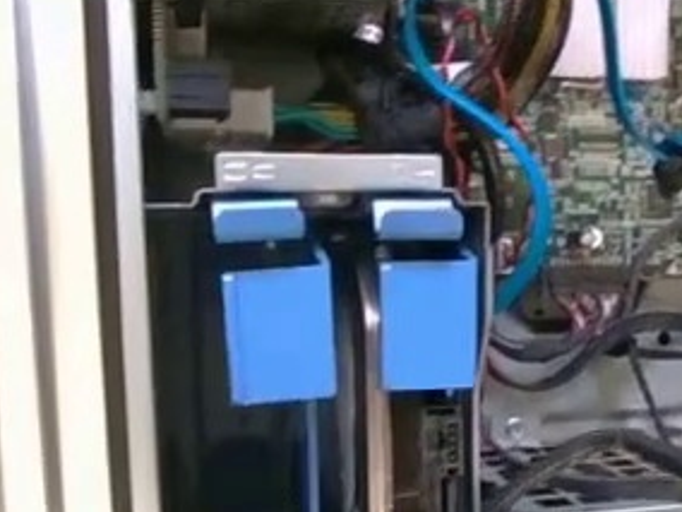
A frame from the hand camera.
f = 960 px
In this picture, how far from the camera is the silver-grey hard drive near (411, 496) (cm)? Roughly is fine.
roughly 20 cm
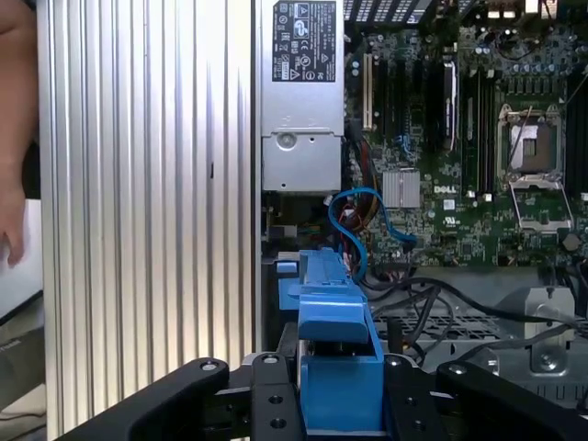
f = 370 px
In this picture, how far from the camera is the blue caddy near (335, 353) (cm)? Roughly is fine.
roughly 11 cm
